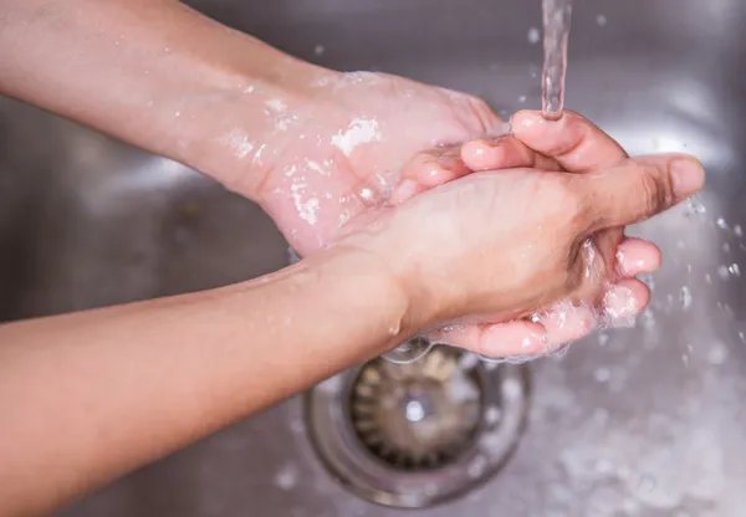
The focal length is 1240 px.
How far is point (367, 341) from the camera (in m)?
0.480
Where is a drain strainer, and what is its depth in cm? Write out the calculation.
Position in the image: (418, 426)
Edge pixels: (313, 441), (525, 409)
Apparent size = sqrt((525 - 313)^2 + (441 - 409)^2) = 214 px
Real size: about 11.0 cm
Distance from the camera = focal length * real size / apparent size = 1240 * 11.0 / 214 = 63.7 cm
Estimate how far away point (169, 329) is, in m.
0.443
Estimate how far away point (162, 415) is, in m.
0.433
